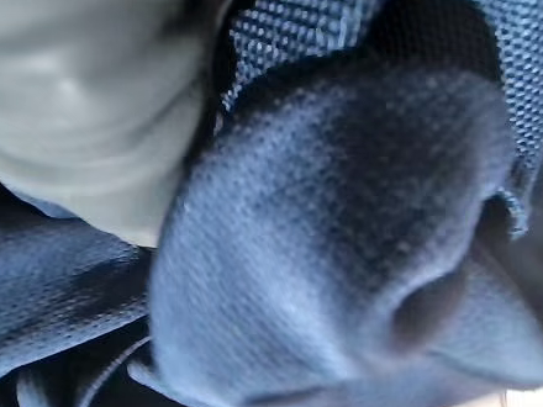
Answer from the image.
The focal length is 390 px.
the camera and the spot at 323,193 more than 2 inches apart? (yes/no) yes
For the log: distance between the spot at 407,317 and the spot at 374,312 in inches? about 0.4 inches
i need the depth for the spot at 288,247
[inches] about 2.7 inches
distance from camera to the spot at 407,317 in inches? about 2.8 inches
